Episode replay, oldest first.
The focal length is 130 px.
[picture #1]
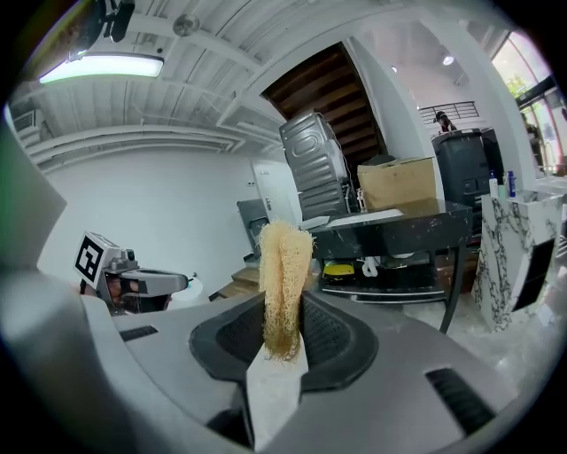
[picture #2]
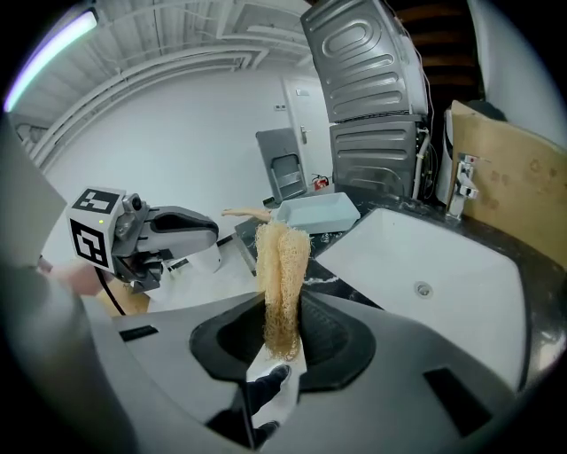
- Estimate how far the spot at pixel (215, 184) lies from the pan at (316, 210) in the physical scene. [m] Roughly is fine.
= 1.8
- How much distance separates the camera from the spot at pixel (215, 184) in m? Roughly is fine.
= 1.7
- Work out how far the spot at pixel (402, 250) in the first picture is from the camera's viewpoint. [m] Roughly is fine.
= 0.5
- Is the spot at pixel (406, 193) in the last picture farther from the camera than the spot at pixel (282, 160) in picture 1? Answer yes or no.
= no
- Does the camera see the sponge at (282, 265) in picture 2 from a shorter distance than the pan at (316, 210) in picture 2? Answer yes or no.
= yes
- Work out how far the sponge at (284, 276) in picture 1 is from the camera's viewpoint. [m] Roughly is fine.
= 0.1
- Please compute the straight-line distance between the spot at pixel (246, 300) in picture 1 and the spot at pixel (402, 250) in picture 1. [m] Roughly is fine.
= 0.6
